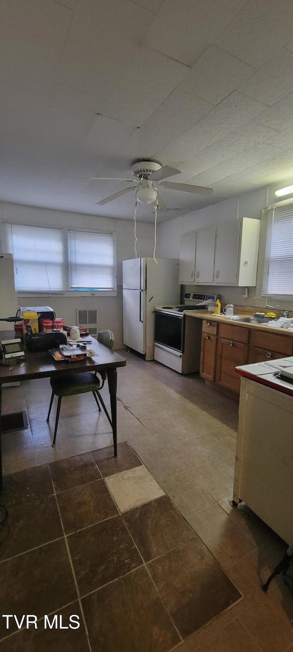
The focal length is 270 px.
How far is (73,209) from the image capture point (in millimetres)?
4293

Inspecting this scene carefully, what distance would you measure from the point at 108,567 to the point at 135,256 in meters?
4.63

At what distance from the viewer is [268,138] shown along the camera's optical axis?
2057mm

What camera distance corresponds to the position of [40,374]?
1.58 metres

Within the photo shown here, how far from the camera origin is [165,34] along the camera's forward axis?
48.3 inches

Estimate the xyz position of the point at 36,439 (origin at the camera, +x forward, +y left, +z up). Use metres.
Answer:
(2.21, 0.92, -0.95)

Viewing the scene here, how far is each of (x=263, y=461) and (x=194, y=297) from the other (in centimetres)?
314

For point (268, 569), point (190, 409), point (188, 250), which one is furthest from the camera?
point (188, 250)

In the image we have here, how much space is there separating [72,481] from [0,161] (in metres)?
2.91

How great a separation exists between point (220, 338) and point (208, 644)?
235 cm

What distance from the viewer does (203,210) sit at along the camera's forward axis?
410 cm

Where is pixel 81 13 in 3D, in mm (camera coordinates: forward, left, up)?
(1146, 279, 1342)

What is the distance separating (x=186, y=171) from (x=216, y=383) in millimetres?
2339

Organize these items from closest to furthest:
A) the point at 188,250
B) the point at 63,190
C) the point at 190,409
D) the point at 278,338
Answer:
the point at 278,338 → the point at 190,409 → the point at 63,190 → the point at 188,250

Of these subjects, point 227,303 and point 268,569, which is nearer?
point 268,569

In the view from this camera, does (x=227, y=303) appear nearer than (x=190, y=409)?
No

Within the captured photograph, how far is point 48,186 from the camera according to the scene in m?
3.25

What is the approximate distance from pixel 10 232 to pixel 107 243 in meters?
1.57

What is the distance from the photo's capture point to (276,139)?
2074 millimetres

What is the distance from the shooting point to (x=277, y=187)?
297cm

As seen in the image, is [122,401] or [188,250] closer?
[122,401]

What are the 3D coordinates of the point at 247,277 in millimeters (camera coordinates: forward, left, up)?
(3236, -1233, 587)

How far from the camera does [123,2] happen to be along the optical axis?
3.58 feet
